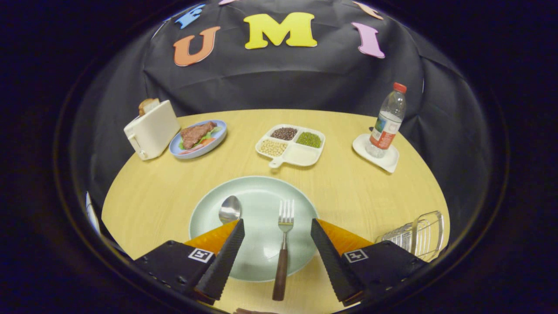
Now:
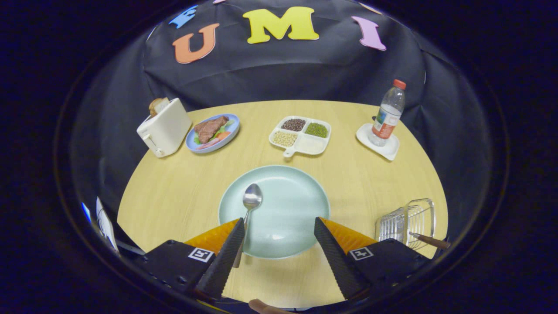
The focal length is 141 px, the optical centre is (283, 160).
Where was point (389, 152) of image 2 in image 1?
[389, 164]
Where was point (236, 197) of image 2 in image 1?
[212, 209]
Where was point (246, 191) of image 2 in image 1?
[224, 203]
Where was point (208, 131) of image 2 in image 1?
[193, 137]
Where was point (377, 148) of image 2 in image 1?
[375, 160]
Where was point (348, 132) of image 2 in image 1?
[343, 142]
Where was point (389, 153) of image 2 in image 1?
[389, 165]
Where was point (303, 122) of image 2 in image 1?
[295, 131]
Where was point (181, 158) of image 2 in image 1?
[163, 162]
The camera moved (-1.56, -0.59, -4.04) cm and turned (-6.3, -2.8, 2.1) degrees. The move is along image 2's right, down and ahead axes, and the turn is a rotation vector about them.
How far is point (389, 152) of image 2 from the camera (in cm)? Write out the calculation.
Same point in image 1: (389, 164)
Lens distortion: too large to triangulate
Estimated depth ~ 32.7 cm
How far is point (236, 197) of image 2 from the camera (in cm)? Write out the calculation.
Same point in image 1: (212, 209)
Lens distortion: too large to triangulate
Estimated depth ~ 26.9 cm
